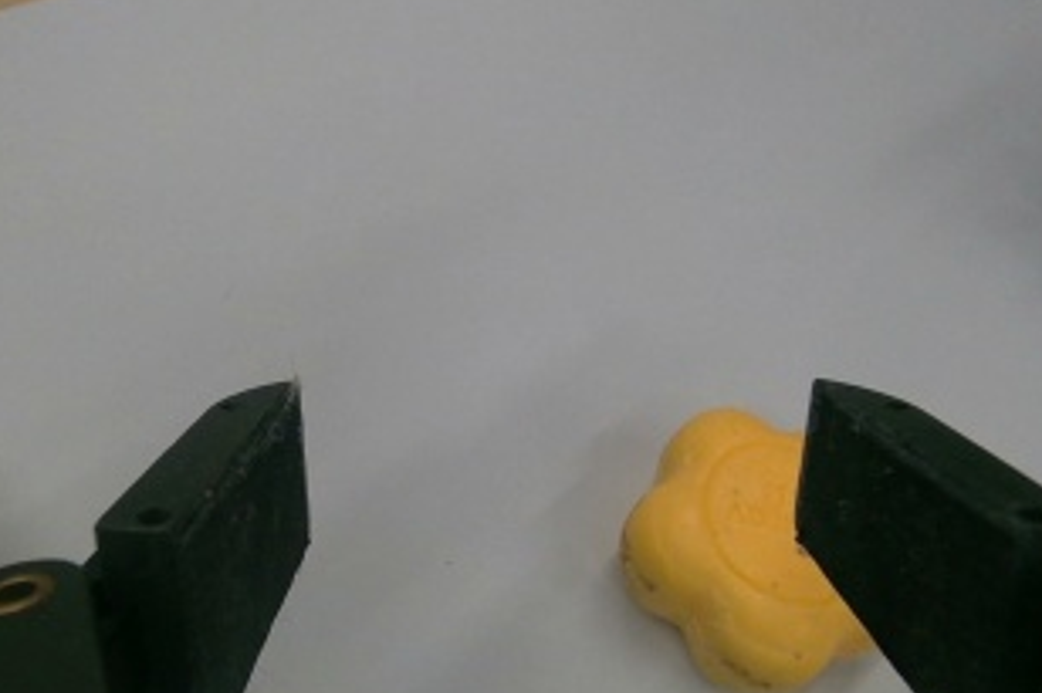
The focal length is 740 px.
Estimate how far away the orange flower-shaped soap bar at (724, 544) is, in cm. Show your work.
Physical span ≈ 5.9 cm
Opposite edges: (685, 427), (773, 687)
Span in the image = sqrt((773 - 685)^2 + (687 - 427)^2) = 274 px
Distance from the camera = focal length * physical span / span in the image = 740 * 5.9 / 274 = 15.9 cm
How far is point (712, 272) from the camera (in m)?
0.245
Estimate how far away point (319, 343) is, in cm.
22.2
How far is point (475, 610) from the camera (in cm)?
18.1
